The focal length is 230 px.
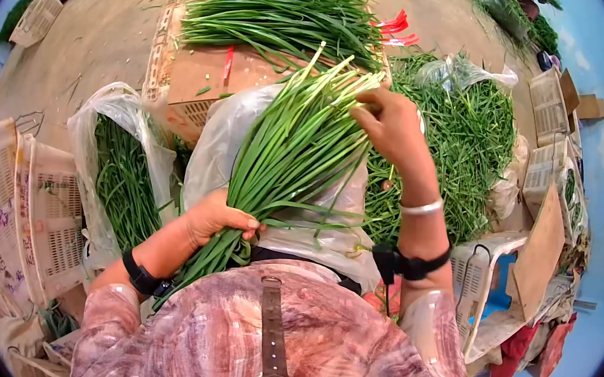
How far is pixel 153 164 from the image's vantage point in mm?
470

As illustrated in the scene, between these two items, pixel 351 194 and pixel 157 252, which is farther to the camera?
pixel 351 194

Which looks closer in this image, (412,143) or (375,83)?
(412,143)

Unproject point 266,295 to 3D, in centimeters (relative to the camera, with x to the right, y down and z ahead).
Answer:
(-3.8, 11.3, 22.2)

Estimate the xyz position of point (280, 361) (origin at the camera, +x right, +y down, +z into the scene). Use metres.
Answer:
(-0.018, 0.146, 0.151)

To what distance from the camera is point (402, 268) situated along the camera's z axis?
0.290m

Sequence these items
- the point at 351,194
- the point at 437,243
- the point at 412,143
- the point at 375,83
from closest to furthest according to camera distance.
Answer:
the point at 412,143 → the point at 437,243 → the point at 375,83 → the point at 351,194

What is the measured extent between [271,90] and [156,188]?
1.222 ft

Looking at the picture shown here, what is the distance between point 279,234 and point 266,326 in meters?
0.176

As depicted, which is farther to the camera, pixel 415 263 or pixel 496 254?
pixel 496 254

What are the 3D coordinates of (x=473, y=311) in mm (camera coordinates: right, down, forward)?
(594, 437, 539)

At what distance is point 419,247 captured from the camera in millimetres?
265

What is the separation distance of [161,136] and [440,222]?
682 mm

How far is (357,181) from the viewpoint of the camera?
384 millimetres

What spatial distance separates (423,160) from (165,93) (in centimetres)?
50.6

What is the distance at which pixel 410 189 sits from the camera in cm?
24.8

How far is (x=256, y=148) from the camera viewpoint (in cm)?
30.4

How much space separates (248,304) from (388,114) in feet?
0.833

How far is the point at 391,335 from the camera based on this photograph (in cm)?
19.5

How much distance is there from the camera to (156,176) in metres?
0.478

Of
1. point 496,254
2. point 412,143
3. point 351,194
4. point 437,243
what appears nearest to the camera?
point 412,143

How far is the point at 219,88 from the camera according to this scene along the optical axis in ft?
1.334

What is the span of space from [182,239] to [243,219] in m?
0.093
